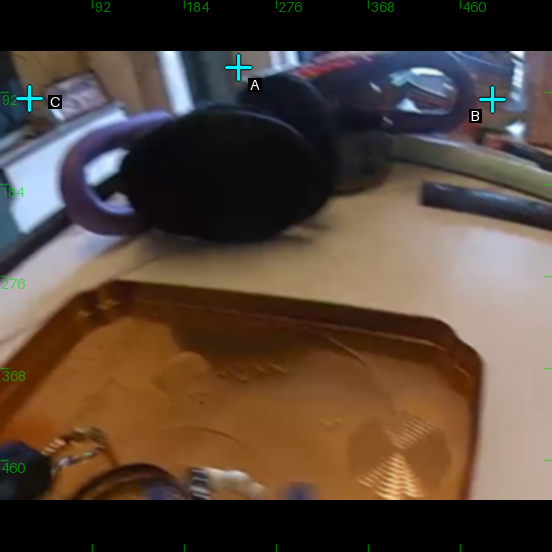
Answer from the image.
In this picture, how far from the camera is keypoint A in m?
1.928

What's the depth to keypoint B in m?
0.547

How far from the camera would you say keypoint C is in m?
1.269

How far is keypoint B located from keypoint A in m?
1.637

